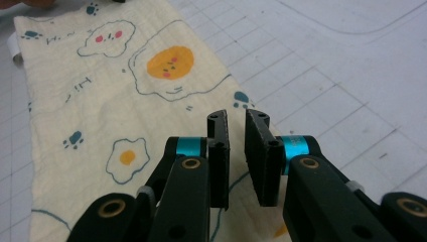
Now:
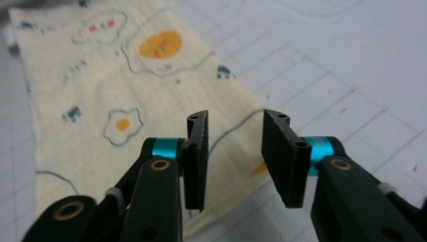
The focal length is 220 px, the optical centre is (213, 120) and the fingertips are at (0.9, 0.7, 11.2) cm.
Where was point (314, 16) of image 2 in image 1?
[346, 33]
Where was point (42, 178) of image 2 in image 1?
[39, 219]
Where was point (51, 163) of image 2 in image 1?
[49, 200]
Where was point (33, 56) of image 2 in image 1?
[37, 70]
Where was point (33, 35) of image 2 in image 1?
[38, 46]
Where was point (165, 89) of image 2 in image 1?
[175, 116]
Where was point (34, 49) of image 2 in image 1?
[38, 62]
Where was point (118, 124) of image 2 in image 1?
[122, 156]
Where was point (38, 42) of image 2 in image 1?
[43, 54]
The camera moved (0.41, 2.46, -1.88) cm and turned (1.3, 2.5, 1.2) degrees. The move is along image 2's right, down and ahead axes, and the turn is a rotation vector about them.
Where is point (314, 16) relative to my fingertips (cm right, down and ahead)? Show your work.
In image 1: (346, 33)
Lens distortion: small
Without the rotation = (346, 33) rotated by (-1.3, -2.5, -1.2) degrees = (330, 38)
Shift in y = 38 - 16 = 22 px
Pixels from centre = 38 - 120 = -82 px
Depth = (focal length * move down - pixels from centre * move ahead) / shift = (220 * 2.46 - (-82) * (-1.88)) / 22 = (541.2 - 154.16) / 22 = 387.04 / 22 = 17.6 cm
Right of the camera = (x - centre x) * depth / focal length = (314 - 213) * 17.6 / 220 = 8.1 cm
Down from the camera = (y - centre y) * depth / focal length = (16 - 120) * 17.6 / 220 = -8.3 cm
From the fingertips = (right, down, depth) - fingertips = (8.1, -8.3, 17.6) - (0.9, 0.7, 11.2) = (7.2, -9.0, 6.4) cm
Between the fingers? no
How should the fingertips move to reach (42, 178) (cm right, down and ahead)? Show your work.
In image 1: (39, 219)
Lens distortion: small
Without the rotation = (39, 219) rotated by (-1.3, -2.5, -1.2) degrees = (23, 233)
Shift in y = 233 - 178 = 55 px
Pixels from centre = 233 - 120 = 113 px
Depth = (focal length * move down - pixels from centre * move ahead) / shift = (220 * 2.46 - 113 * (-1.88)) / 55 = (541.2 - (-212.44)) / 55 = 753.64 / 55 = 13.7 cm
Right of the camera ≈ -10.8 cm
Down from the camera ≈ 3.7 cm
From the fingertips = (right, down, depth) - fingertips = (-10.8, 3.7, 13.7) - (0.9, 0.7, 11.2) = (-11.7, 3.0, 2.5) cm
Between the fingers? no
